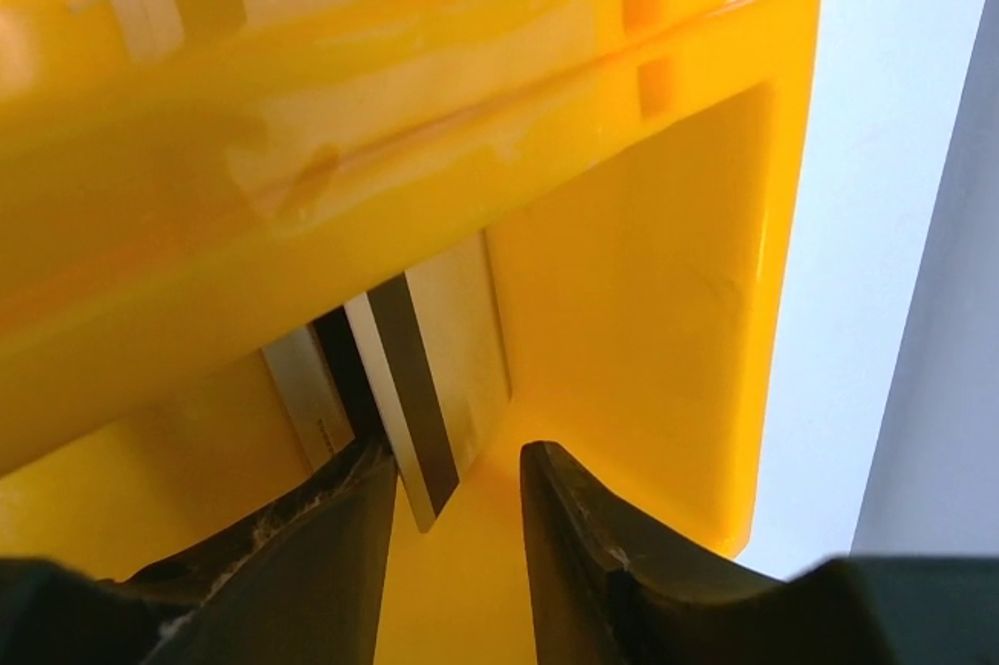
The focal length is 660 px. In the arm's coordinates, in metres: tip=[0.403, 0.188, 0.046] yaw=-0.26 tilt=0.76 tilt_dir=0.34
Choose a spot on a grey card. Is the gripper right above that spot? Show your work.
Grey card: pixel (429, 390)
Where the gripper would land: (440, 433)
Gap right in the image ≈ -0.002 m
Gap up in the image ≈ 0.013 m
Image right, in the arm's axes = (cos(yaw), sin(yaw)) = (cos(-0.26), sin(-0.26)) = (0.966, -0.257)
Image up, in the arm's axes = (-sin(yaw), cos(yaw)) = (0.257, 0.966)
Move = gap right × image right + gap up × image up = -0.002 × (0.966, -0.257) + 0.013 × (0.257, 0.966) = (0.001, 0.013) m
Goal = tip + move = (0.403, 0.188) + (0.001, 0.013) = (0.404, 0.201) m
Distance to move = √(0.001² + 0.013²) = 0.013 m
Lined up (within 0.02 m)? 0.013 < 0.02, so yes
